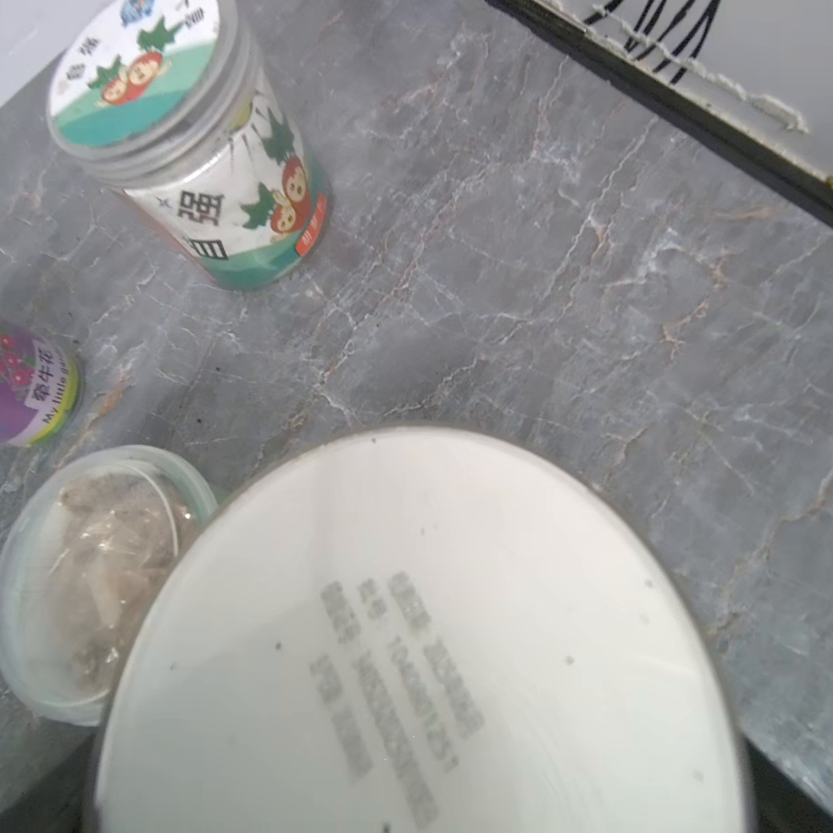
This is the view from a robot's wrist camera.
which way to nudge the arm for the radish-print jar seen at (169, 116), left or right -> left
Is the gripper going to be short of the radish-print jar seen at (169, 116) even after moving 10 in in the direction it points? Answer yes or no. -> no
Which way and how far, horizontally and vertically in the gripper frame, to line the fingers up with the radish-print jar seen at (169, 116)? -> left 3.4 in, up 4.0 in
